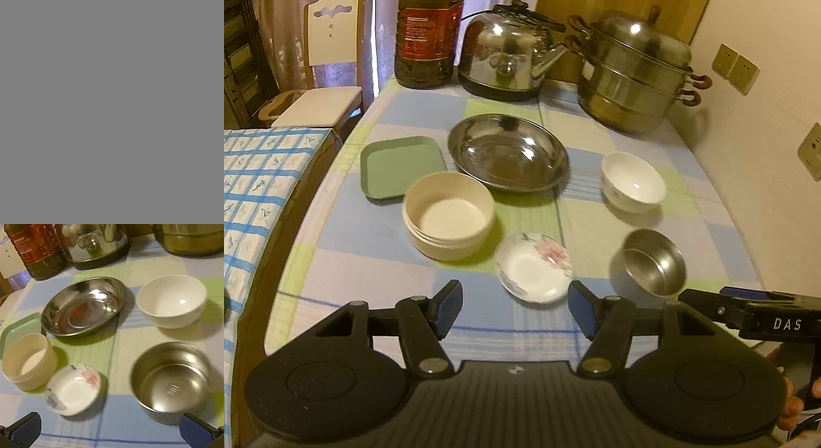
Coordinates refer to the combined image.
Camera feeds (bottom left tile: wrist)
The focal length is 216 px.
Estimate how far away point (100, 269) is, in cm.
62.6
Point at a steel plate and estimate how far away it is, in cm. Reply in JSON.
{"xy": [84, 305], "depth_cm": 51.8}
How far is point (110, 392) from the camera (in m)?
0.353
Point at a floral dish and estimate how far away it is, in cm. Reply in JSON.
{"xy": [74, 387], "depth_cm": 38.1}
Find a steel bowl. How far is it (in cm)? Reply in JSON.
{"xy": [170, 377], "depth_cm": 32.6}
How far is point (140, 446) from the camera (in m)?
0.280
